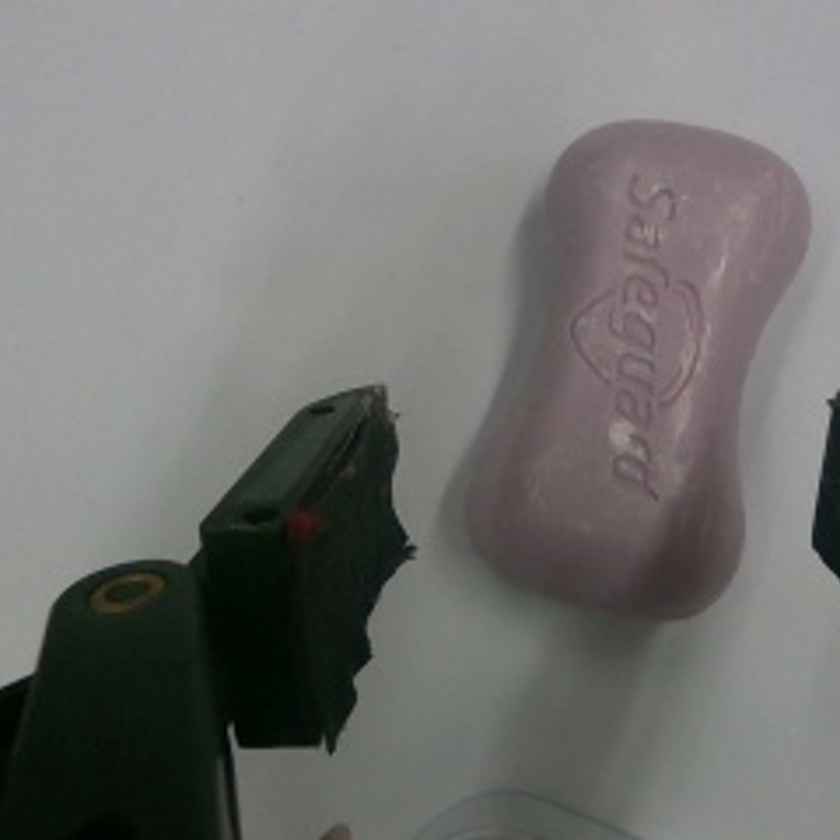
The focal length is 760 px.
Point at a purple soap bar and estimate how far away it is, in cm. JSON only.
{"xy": [603, 495], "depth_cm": 12.8}
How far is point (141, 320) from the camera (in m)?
0.178
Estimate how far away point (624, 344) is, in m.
0.132
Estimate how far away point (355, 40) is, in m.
0.184
